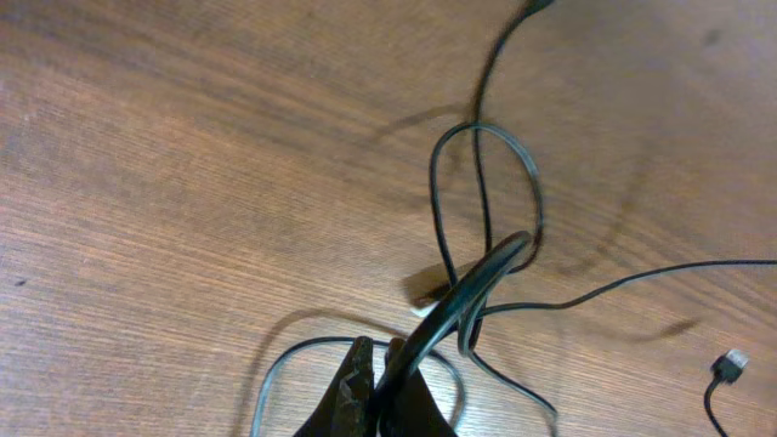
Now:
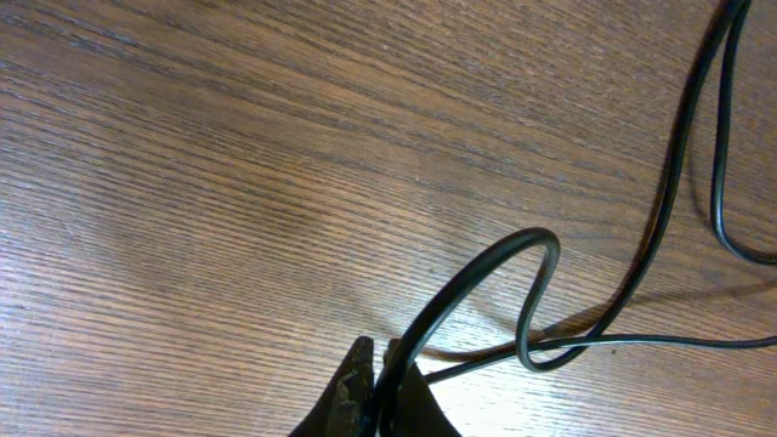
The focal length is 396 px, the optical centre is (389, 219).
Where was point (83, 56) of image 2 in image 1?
[128, 71]
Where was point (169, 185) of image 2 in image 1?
[174, 152]
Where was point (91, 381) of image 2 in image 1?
[107, 288]
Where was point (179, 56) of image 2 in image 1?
[187, 74]
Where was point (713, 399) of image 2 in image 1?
[564, 335]
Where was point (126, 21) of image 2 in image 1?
[157, 52]
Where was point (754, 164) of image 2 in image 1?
[565, 161]
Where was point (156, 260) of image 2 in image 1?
[161, 202]
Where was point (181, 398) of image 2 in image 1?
[169, 305]
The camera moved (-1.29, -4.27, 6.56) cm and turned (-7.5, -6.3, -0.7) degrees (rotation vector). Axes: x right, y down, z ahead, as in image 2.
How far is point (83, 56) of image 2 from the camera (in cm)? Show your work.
Same point in image 1: (128, 71)
Lens distortion: small
Without the rotation = (128, 71) rotated by (7.5, 6.3, 0.7) degrees = (176, 18)
Parallax in x = 176 - 83 = 93 px
Pixels from centre = 176 - 389 = -213 px
Depth = (focal length * move right - pixels from centre * move ahead) / parallax = (396 * (-1.29) - (-213) * 6.56) / 93 = (-510.84 - (-1397.28)) / 93 = 886.44 / 93 = 9.5 cm
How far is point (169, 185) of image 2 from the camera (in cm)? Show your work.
Same point in image 1: (174, 152)
Lens distortion: small
Without the rotation = (174, 152) rotated by (7.5, 6.3, 0.7) degrees = (223, 100)
Parallax in y = 100 - 185 = -85 px
Pixels from centre = 100 - 219 = -119 px
Depth = (focal length * move down - pixels from centre * move ahead) / parallax = (396 * (-4.27) - (-119) * 6.56) / (-85) = (-1690.92 - (-780.64)) / (-85) = -910.28 / (-85) = 10.7 cm
